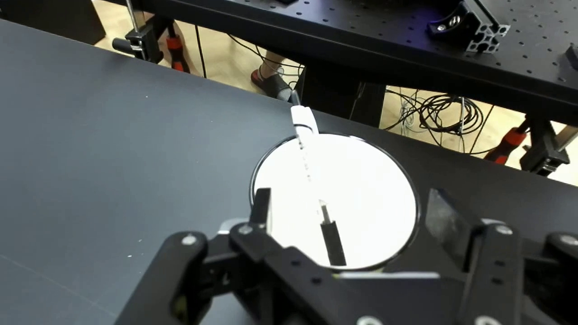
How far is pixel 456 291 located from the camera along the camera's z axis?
0.090 meters

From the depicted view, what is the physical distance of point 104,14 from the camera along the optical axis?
189.5cm

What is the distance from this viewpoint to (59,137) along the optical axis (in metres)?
0.304

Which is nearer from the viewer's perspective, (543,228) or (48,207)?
(48,207)

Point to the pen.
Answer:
[305, 119]

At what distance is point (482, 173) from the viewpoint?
0.323 meters

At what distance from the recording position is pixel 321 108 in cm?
49.1

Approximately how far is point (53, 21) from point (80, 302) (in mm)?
1663

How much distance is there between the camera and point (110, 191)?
27.2 centimetres

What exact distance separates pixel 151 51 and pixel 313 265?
1.400ft

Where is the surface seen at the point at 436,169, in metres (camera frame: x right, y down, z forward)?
(0.142, 0.005, 0.321)

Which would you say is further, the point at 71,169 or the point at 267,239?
the point at 71,169

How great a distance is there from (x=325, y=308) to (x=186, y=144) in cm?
26.6

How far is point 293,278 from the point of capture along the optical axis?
0.283ft

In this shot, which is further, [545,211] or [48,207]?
[545,211]

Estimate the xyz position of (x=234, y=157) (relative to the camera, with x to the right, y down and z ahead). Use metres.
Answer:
(-0.052, -0.006, 0.308)

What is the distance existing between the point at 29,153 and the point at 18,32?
21.6 cm

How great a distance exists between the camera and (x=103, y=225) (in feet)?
0.829
